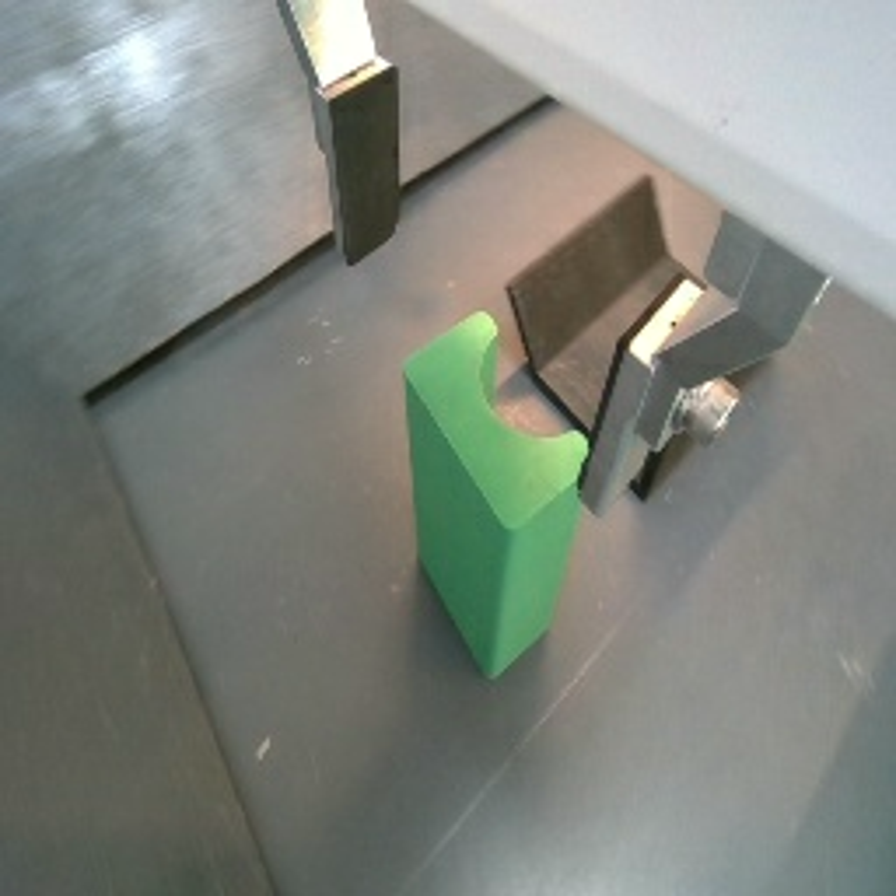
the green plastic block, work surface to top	10.1 cm.
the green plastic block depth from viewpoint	15.9 cm.
